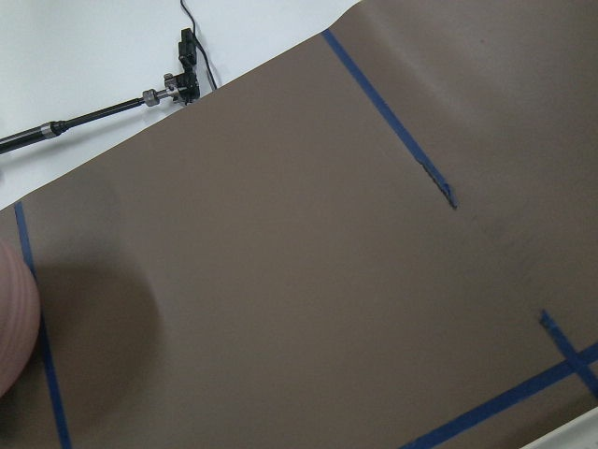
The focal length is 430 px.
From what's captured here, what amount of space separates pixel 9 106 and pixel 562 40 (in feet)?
2.537

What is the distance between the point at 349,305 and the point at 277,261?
78 mm

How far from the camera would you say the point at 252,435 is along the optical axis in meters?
0.353

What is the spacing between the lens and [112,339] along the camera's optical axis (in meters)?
0.410

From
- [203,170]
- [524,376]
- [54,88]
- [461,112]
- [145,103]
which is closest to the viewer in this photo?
[524,376]

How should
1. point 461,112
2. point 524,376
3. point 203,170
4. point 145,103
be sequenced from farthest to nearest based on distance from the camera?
point 145,103, point 203,170, point 461,112, point 524,376

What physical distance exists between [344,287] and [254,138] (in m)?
0.186

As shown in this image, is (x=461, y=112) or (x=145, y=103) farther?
(x=145, y=103)

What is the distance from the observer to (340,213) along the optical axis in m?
0.401

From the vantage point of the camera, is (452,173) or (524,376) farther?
(452,173)

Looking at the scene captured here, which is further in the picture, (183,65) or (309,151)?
(183,65)

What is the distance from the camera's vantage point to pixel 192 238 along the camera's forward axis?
0.427 metres

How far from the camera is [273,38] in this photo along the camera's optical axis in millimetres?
629

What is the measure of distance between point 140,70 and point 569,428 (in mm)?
675

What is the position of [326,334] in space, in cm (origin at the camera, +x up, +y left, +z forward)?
(-9.0, -2.3, 36.4)

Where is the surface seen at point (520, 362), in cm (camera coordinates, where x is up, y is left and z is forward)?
(-10.1, -16.5, 32.3)

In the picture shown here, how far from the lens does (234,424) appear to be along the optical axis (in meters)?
0.359

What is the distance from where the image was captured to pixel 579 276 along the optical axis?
0.334m

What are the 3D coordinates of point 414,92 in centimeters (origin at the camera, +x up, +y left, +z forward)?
(13.3, -11.3, 42.9)

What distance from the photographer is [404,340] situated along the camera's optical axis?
0.348 meters

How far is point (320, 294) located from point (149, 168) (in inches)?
9.36

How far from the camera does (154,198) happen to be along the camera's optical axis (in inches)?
17.96

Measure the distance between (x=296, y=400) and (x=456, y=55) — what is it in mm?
359
